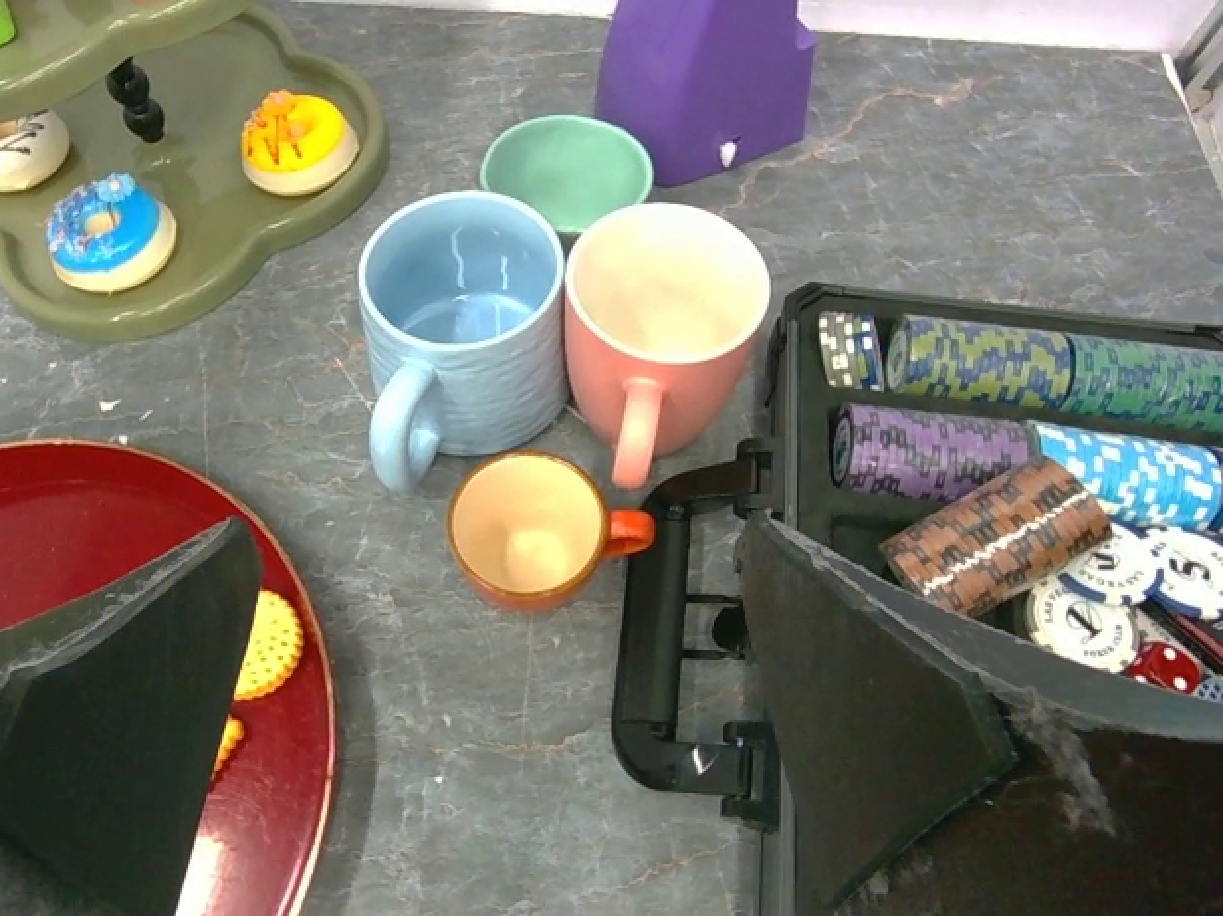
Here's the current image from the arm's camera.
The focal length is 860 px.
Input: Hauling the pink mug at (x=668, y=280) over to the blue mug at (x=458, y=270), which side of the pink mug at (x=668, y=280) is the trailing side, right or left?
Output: right
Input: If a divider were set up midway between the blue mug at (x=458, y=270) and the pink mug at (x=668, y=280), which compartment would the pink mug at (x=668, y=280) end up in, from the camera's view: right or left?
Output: right
